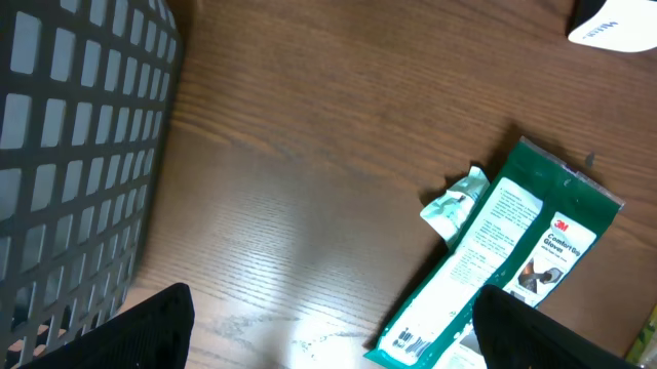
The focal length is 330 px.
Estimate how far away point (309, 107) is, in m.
0.365
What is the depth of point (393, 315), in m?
0.399
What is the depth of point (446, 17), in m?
0.353
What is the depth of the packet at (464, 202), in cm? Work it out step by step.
Physical size ≈ 7.6 cm
Edges: (435, 229), (488, 181)
Apparent size = √((488 - 435)² + (229 - 181)²) = 72 px
Distance from the camera = focal length × physical size / apparent size = 330 × 7.6 / 72 = 34.8 cm
